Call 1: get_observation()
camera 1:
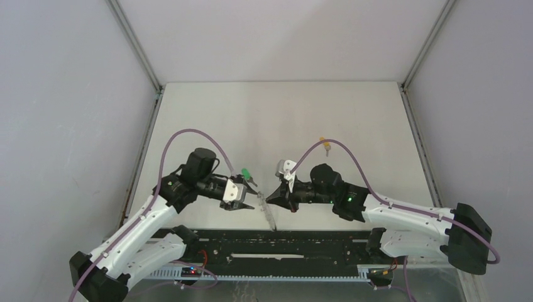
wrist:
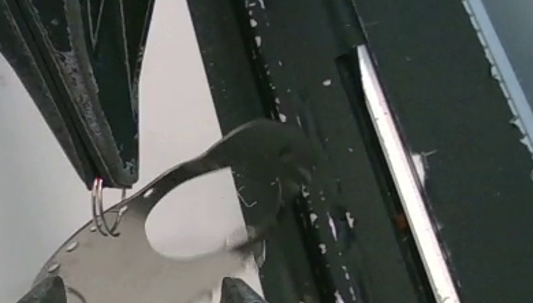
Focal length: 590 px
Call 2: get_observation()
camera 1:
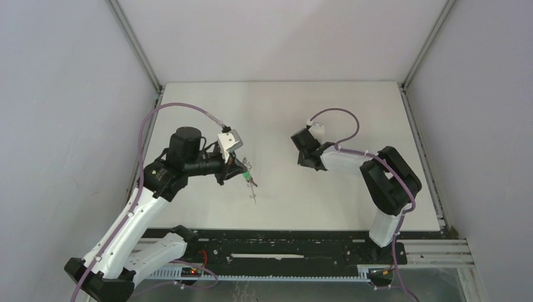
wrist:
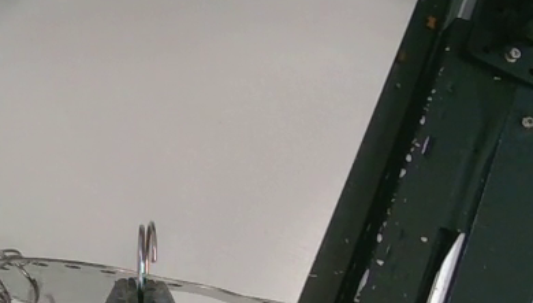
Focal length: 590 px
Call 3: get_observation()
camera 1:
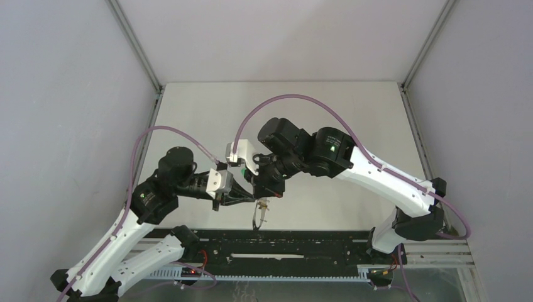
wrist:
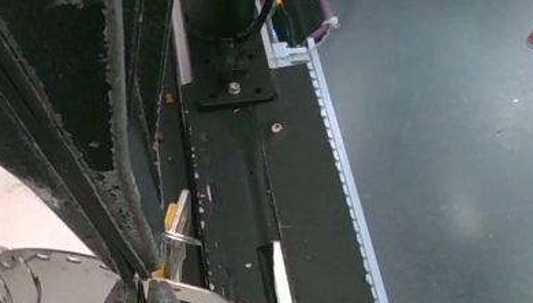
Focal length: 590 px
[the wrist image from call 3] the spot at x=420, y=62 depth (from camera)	58.5cm.
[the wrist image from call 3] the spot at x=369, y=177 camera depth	50.9cm.
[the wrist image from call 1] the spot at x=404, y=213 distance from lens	33.4cm.
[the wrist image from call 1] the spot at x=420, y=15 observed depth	37.7cm.
